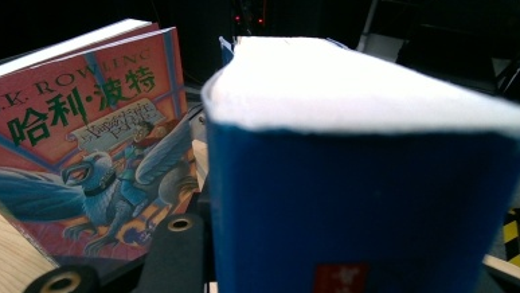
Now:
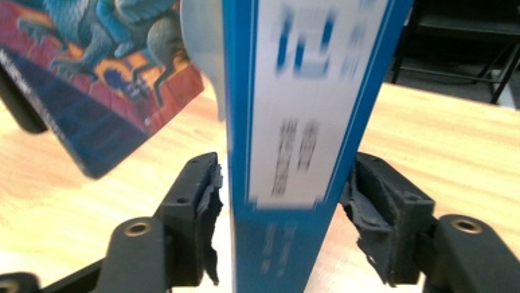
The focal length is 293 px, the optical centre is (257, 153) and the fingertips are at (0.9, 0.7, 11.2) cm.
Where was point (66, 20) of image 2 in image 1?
[98, 211]
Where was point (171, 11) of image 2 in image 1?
[180, 161]
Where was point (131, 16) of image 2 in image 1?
[147, 180]
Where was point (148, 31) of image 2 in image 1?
[160, 183]
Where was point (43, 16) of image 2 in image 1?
[81, 217]
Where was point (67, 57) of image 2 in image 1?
[97, 237]
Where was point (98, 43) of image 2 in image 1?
[120, 214]
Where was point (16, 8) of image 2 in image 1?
[63, 223]
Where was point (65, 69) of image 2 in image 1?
[94, 247]
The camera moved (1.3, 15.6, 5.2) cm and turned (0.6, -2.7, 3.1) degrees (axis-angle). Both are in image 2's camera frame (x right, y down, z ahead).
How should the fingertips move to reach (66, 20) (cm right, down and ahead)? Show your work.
Match in image 1: (98, 211)
Lens distortion: small
Corrected for the turn = (98, 211) rotated by (-0.6, 2.7, -3.1) degrees = (118, 221)
Disparity in y = 221 - 20 = 201 px
Pixels from centre = 221 - 153 = 68 px
Depth = (focal length * move down - pixels from centre * move ahead) / disparity = (293 * 15.6 - 68 * 5.2) / 201 = (4570.8 - 353.6) / 201 = 4217.2 / 201 = 21.0 cm
Right of the camera = (x - centre x) * depth / focal length = (66 - 257) * 21.0 / 293 = -13.7 cm
Down from the camera = (y - centre y) * depth / focal length = (20 - 153) * 21.0 / 293 = -9.5 cm
Offset = (right, down, depth) - fingertips = (-13.7, -9.5, 21.0) - (0.9, 0.7, 11.2) = (-14.6, -10.2, 9.8) cm
Between the fingers? no
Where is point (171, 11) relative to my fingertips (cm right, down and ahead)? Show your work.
Match in image 1: (180, 161)
Lens distortion: small
Corrected for the turn = (180, 161) rotated by (-0.6, 2.7, -3.1) degrees = (195, 168)
Disparity in y = 168 - 11 = 157 px
Pixels from centre = 168 - 153 = 15 px
Depth = (focal length * move down - pixels from centre * move ahead) / disparity = (293 * 15.6 - 15 * 5.2) / 157 = (4570.8 - 78) / 157 = 4492.8 / 157 = 28.6 cm
Right of the camera ~ -8.5 cm
Down from the camera ~ -14.0 cm
Offset = (right, down, depth) - fingertips = (-8.5, -14.0, 28.6) - (0.9, 0.7, 11.2) = (-9.4, -14.7, 17.4) cm
Between the fingers? no
